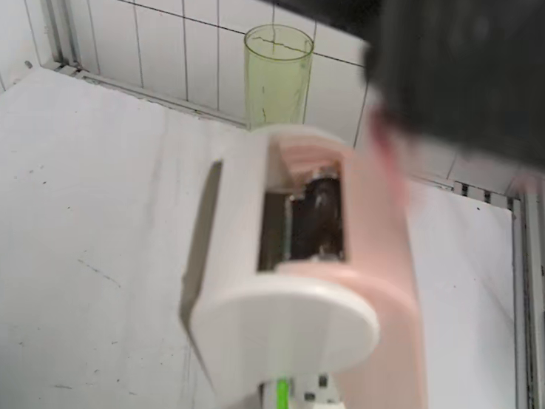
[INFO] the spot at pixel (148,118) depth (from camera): 67.3 centimeters.
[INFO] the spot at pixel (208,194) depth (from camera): 8.8 centimeters.
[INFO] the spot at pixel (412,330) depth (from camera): 8.3 centimeters.
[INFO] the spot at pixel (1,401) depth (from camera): 40.6 centimeters.
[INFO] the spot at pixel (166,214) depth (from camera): 55.7 centimeters.
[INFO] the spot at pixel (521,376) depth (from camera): 46.7 centimeters.
